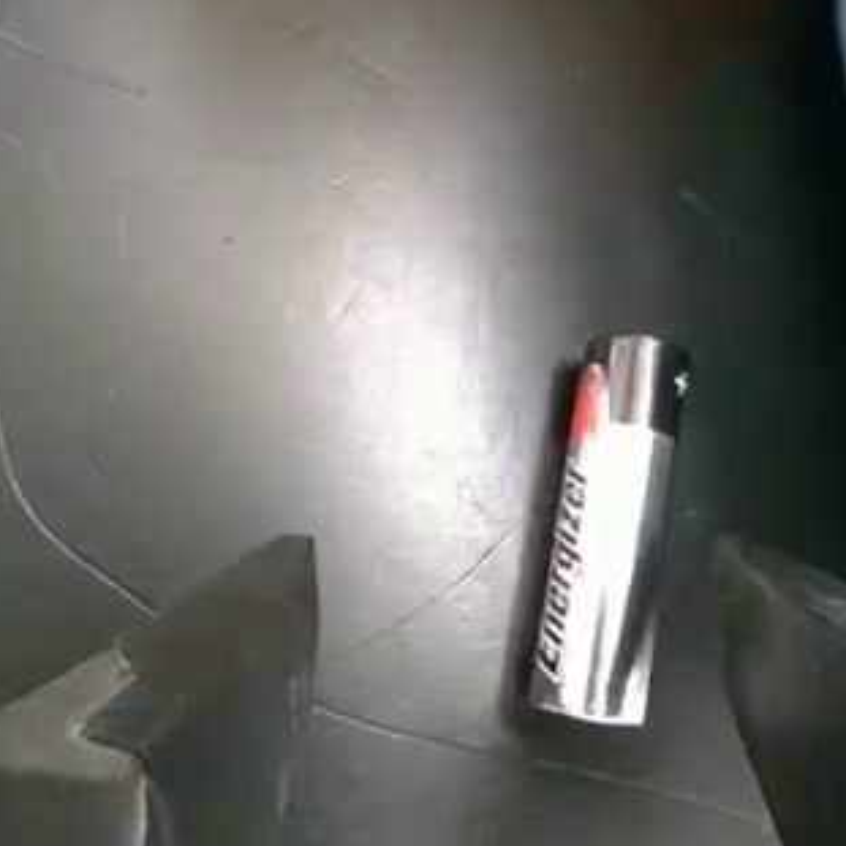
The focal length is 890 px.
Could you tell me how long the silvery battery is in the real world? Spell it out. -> two inches
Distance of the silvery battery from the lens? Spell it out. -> five inches
